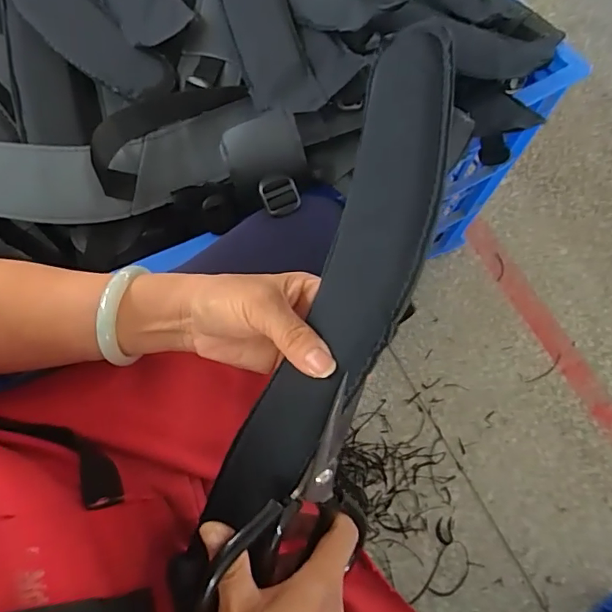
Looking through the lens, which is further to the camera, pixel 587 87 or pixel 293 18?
pixel 587 87

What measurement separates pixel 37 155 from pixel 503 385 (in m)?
0.776

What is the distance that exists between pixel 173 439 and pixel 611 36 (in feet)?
4.677

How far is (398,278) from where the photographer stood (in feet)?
0.875

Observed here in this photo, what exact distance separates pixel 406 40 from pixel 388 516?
0.680 meters

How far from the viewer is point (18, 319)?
1.053 feet

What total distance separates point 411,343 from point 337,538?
0.616m

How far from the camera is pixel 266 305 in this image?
287mm

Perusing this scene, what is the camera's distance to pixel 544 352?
0.881 m

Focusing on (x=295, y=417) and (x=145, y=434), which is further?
(x=145, y=434)

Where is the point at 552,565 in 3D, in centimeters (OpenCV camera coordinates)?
(37.9, 39.8, 74.5)

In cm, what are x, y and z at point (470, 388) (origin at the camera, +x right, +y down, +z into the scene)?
(28.8, 14.4, 85.1)

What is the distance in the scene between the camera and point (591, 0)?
126.0cm

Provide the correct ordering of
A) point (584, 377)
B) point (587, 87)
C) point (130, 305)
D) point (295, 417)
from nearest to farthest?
point (295, 417) < point (130, 305) < point (584, 377) < point (587, 87)

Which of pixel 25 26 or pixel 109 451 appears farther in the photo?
pixel 25 26

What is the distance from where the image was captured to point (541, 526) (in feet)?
2.521

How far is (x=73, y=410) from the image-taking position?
356 mm

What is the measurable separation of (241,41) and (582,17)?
1185 millimetres

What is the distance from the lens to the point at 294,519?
0.341 m

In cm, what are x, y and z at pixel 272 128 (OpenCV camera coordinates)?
(-2.8, -14.8, 40.5)

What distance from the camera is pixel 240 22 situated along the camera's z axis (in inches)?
19.01

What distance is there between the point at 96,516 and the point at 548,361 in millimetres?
806

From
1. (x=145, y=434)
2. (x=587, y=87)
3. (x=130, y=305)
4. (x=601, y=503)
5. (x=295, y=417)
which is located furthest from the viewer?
(x=587, y=87)
